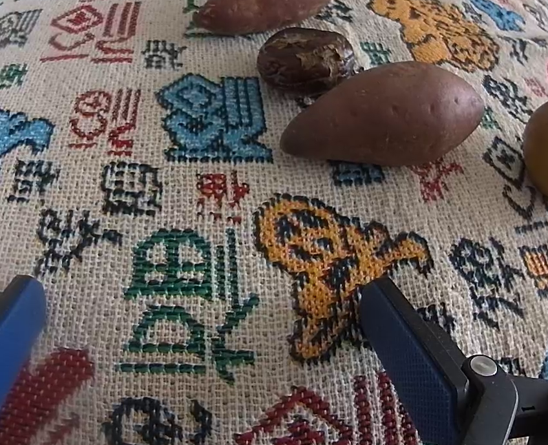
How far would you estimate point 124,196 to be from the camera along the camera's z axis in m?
0.130

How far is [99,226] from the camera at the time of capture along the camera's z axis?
0.402ft

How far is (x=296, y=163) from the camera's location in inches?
5.82

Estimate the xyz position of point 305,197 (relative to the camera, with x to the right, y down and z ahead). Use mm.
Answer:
(11, -9, 141)

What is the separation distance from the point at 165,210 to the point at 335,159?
63mm

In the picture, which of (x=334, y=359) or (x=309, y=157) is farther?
(x=309, y=157)

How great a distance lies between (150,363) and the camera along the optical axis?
0.104 meters

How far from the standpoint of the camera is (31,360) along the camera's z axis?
96 mm

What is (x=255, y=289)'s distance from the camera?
0.120m

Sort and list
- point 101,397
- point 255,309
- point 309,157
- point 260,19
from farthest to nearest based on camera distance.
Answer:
point 260,19 > point 309,157 > point 255,309 > point 101,397

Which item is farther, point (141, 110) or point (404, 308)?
point (141, 110)

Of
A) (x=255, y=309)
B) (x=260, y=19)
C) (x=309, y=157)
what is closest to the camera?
(x=255, y=309)

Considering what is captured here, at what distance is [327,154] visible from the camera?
14.0cm

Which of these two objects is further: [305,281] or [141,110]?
[141,110]

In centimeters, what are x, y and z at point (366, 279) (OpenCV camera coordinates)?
(3.0, 1.9, 12.8)

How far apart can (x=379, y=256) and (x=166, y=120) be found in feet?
0.314

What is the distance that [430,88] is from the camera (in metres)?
0.130

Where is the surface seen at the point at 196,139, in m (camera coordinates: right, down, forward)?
(-0.029, -0.031, 0.147)

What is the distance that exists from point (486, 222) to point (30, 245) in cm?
17.0

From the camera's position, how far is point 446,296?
126mm

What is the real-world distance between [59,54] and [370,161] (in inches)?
6.04

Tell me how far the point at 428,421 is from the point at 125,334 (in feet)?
0.275

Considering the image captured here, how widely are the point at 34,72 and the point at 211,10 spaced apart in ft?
0.299
